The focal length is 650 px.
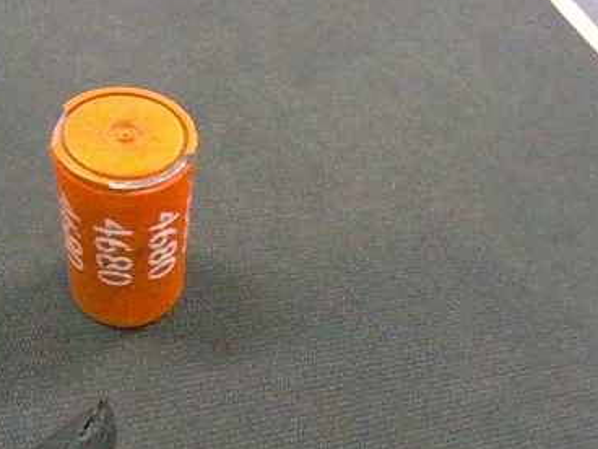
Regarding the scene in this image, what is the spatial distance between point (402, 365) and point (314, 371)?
0.117ft

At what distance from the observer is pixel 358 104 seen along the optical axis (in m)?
0.363

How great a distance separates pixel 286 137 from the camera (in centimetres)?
33.1

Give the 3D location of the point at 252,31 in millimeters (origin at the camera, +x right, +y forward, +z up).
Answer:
(-28, 394, 115)

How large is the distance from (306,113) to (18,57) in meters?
0.150

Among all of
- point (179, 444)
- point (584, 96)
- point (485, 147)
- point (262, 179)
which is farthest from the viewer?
point (584, 96)

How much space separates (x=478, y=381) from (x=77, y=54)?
25.9 centimetres

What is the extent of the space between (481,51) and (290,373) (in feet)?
0.956

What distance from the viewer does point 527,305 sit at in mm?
282

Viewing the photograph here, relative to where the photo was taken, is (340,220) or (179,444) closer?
(179,444)

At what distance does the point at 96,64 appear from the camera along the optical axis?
34.4cm

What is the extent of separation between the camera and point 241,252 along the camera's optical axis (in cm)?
27.1

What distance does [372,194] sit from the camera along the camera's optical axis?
0.313m

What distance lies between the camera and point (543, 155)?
0.367 meters

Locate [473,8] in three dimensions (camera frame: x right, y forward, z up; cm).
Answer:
(12.6, 47.7, 15.5)

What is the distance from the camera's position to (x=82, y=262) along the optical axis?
211 millimetres

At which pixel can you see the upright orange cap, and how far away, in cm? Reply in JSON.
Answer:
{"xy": [124, 207], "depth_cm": 18.4}

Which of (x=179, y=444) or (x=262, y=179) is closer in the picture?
(x=179, y=444)
